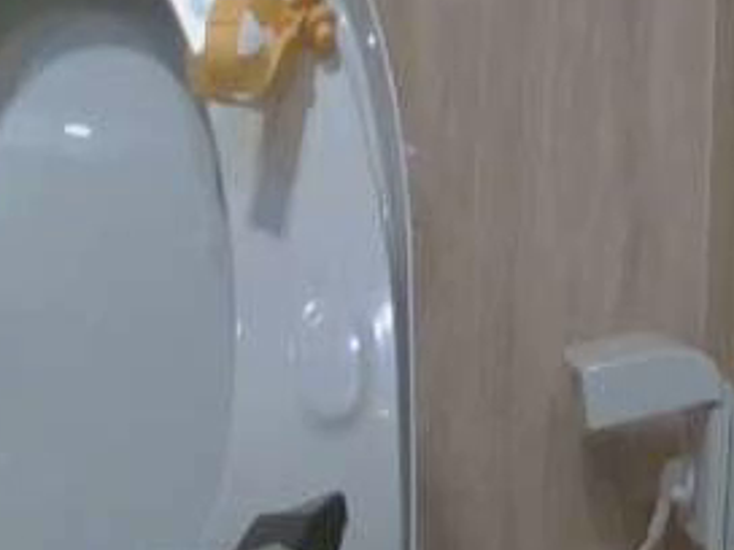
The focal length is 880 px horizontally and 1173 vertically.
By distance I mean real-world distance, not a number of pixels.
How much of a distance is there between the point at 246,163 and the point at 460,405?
1.121ft

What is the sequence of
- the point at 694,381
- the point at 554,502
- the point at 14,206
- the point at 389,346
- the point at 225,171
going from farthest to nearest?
the point at 554,502, the point at 694,381, the point at 14,206, the point at 225,171, the point at 389,346

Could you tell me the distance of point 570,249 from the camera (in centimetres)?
74.9

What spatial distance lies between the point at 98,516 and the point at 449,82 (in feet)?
1.332

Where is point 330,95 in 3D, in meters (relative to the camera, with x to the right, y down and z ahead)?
(-0.016, -0.068, 0.452)

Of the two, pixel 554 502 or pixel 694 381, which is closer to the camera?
pixel 694 381

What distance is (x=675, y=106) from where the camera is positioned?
75.4cm

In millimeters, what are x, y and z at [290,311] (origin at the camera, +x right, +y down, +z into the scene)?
(-33, 12, 420)

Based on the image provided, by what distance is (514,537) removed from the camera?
0.734m

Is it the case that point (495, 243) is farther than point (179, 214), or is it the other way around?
point (495, 243)

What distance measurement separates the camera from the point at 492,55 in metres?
0.763

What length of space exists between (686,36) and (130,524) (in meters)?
0.555

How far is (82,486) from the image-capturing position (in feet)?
1.634

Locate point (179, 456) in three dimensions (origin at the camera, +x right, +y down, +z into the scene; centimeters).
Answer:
(-9.8, 7.4, 50.1)

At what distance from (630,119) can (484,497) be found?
0.919ft

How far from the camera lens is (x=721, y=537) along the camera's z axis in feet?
2.159

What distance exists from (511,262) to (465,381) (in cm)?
8.6

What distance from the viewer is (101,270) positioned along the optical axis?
1.679 ft

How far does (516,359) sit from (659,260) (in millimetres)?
144

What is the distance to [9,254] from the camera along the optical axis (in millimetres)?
512

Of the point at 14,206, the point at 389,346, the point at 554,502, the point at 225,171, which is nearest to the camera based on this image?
the point at 389,346

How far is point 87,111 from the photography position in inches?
20.45

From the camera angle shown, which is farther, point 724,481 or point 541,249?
point 541,249
